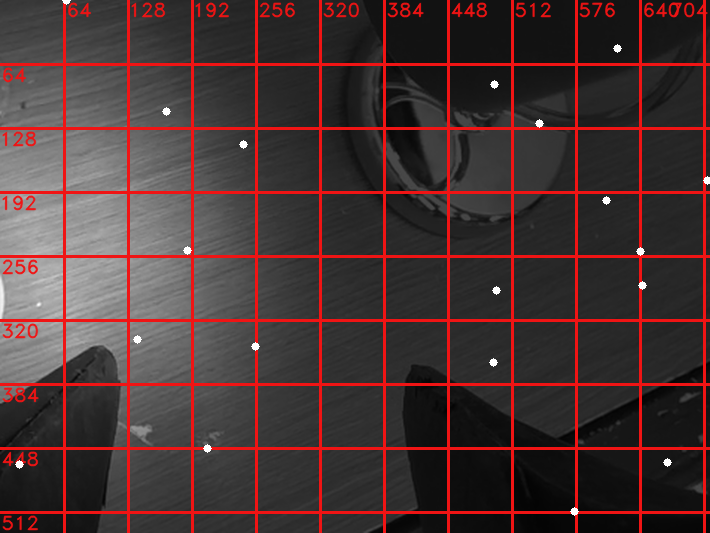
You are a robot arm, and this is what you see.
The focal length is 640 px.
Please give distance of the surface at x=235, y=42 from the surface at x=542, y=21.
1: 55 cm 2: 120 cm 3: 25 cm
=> 3
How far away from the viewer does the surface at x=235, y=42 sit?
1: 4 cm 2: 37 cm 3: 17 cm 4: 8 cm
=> 2
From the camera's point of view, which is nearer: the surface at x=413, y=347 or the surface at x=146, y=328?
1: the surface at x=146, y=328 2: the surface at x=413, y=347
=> 1
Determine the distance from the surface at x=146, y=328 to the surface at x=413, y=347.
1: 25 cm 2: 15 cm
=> 2
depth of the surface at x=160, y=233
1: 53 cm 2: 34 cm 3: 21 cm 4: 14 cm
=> 2
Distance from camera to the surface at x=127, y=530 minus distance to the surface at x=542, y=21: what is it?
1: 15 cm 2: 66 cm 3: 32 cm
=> 1
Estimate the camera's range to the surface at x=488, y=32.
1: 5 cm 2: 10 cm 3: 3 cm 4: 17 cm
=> 4
